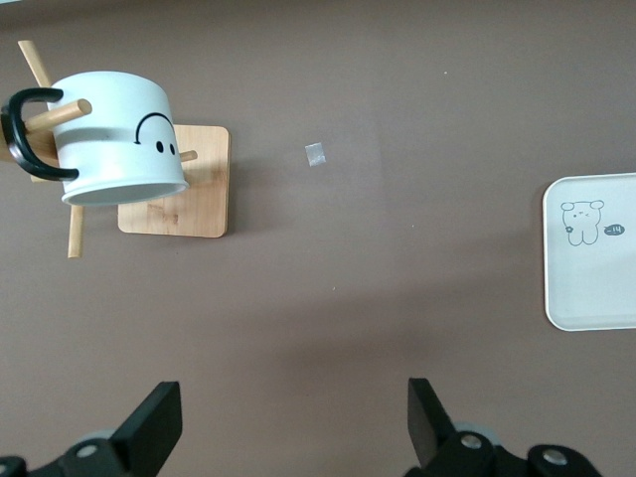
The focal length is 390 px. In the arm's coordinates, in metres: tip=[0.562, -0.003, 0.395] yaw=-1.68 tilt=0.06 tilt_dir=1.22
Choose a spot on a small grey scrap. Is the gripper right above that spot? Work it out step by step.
Small grey scrap: at (314, 155)
Where the gripper would land: (330, 264)
Gap right in the image ≈ -0.018 m
Gap up in the image ≈ 0.159 m
Image right, in the arm's axes = (cos(yaw), sin(yaw)) = (cos(-1.68), sin(-1.68)) = (-0.109, -0.994)
Image up, in the arm's axes = (-sin(yaw), cos(yaw)) = (0.994, -0.109)
Move = gap right × image right + gap up × image up = -0.018 × (-0.109, -0.994) + 0.159 × (0.994, -0.109) = (0.160, 0.001) m
New position = tip + move = (0.562, -0.003) + (0.160, 0.001) = (0.722, -0.002) m
Length of the move = √(0.160² + 0.001²) = 0.160 m
Lined up (within 0.02 m)? 0.160 ≥ 0.02, so no
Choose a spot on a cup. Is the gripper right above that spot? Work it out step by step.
Cup: at (118, 135)
Where the gripper would land: (330, 264)
Gap right in the image ≈ -0.143 m
Gap up in the image ≈ 0.135 m
Image right, in the arm's axes = (cos(yaw), sin(yaw)) = (cos(-1.68), sin(-1.68)) = (-0.109, -0.994)
Image up, in the arm's axes = (-sin(yaw), cos(yaw)) = (0.994, -0.109)
Move = gap right × image right + gap up × image up = -0.143 × (-0.109, -0.994) + 0.135 × (0.994, -0.109) = (0.150, 0.127) m
New position = tip + move = (0.562, -0.003) + (0.150, 0.127) = (0.712, 0.124) m
Length of the move = √(0.150² + 0.127²) = 0.197 m
Lined up (within 0.02 m)? 0.197 ≥ 0.02, so no
